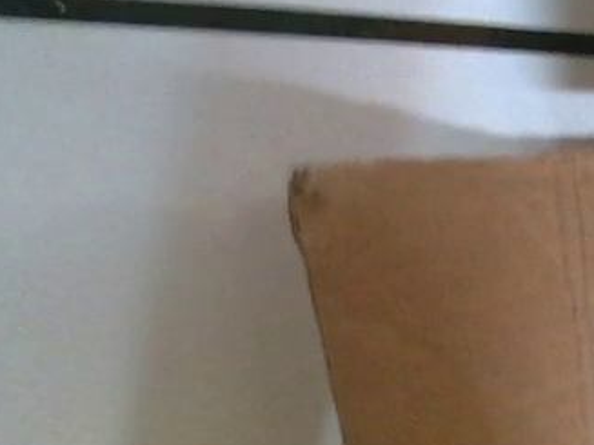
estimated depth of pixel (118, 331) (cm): 9
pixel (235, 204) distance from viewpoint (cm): 10
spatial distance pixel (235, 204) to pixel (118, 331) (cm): 2
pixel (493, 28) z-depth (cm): 11
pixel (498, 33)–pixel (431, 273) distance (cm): 4
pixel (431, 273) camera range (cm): 10
